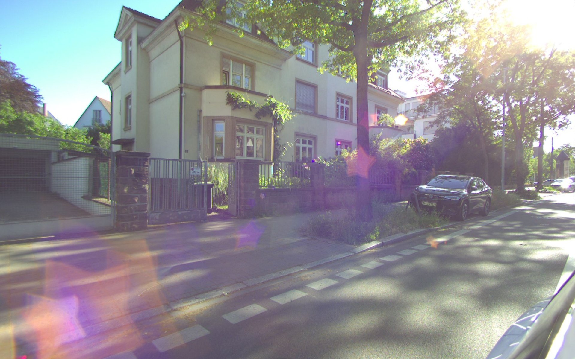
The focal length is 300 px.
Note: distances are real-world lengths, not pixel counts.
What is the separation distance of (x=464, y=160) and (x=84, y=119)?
58876mm

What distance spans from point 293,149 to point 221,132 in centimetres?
547

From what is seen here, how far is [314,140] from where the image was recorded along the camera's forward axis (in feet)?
63.4

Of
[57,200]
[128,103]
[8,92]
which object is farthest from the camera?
[8,92]

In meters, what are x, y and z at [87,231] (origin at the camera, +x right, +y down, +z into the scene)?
(-4.47, 1.22, 6.77)

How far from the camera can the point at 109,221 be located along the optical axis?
6.86 m

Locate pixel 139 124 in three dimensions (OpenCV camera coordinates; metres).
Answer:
(-7.70, -2.69, 15.91)

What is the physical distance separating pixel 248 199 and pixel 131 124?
10.5m

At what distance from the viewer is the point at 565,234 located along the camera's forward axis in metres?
7.81

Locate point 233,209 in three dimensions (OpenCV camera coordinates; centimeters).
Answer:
(-164, 105, 974)

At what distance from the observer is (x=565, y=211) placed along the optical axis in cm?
1352

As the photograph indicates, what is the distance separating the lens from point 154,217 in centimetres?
753

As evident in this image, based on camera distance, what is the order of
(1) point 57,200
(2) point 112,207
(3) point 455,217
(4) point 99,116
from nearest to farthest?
(2) point 112,207, (3) point 455,217, (1) point 57,200, (4) point 99,116

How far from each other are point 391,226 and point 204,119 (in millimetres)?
9328

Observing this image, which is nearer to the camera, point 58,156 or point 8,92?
point 58,156

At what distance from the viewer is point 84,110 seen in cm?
5283

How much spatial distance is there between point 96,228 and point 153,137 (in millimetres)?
10052

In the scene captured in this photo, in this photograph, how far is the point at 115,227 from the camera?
23.6 ft

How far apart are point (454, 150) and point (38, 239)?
2841 centimetres

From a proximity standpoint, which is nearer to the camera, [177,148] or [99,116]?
[177,148]

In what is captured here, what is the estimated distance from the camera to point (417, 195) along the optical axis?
9.68 meters

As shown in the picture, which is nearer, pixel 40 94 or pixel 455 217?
pixel 455 217

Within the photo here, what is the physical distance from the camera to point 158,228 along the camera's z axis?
7.25 m
